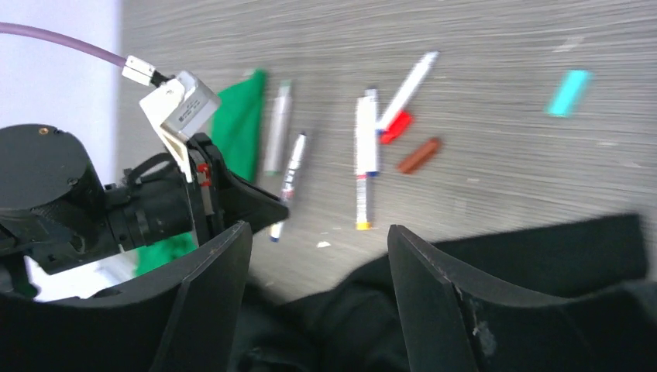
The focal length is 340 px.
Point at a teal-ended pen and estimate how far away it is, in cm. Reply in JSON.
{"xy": [578, 77], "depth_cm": 22.0}
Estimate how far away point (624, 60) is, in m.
0.211
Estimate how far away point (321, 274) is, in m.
0.372
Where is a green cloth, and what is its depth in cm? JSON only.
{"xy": [235, 120], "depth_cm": 43.0}
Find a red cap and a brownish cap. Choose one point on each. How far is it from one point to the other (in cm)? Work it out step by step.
Red cap: at (402, 120), depth ≈ 29.4 cm
Brownish cap: at (423, 154), depth ≈ 28.5 cm
Difference across the image ≈ 3.5 cm
Depth difference = 29.4 − 28.5 = 0.9 cm
Total distance = √(difference across the image² + depth difference²) = √(3.5² + 0.9²) = 3.6 cm
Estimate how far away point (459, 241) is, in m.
0.277
